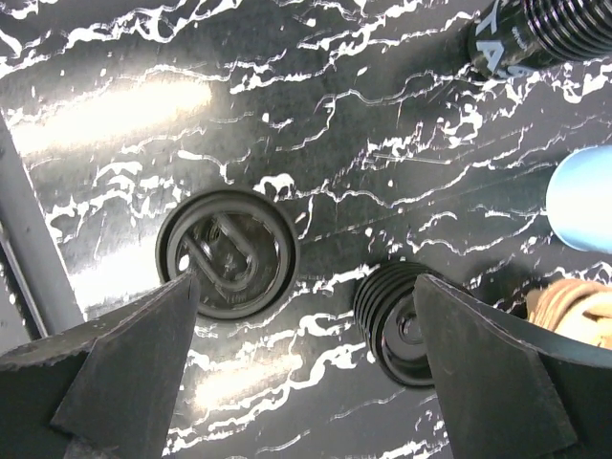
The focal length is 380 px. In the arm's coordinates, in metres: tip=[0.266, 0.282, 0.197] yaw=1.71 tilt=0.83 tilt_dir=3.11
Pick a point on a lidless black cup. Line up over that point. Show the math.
Lidless black cup: at (519, 37)
Going straight down, the gripper lands at: (283, 258)
Error right in the picture ≈ 0.178 m
Error up in the picture ≈ 0.155 m
Picture right, in the arm's axes = (cos(yaw), sin(yaw)) = (cos(1.71), sin(1.71)) = (-0.139, 0.990)
Picture up, in the arm's axes = (-sin(yaw), cos(yaw)) = (-0.990, -0.139)
Move = error right × picture right + error up × picture up = 0.178 × (-0.139, 0.990) + 0.155 × (-0.990, -0.139) = (-0.178, 0.155) m
New position = tip + move = (0.266, 0.282) + (-0.178, 0.155) = (0.088, 0.437) m
Distance to move = √((-0.178)² + 0.155²) = 0.236 m
Lined up before moving (within 0.02 m)? 0.236 ≥ 0.02, so no
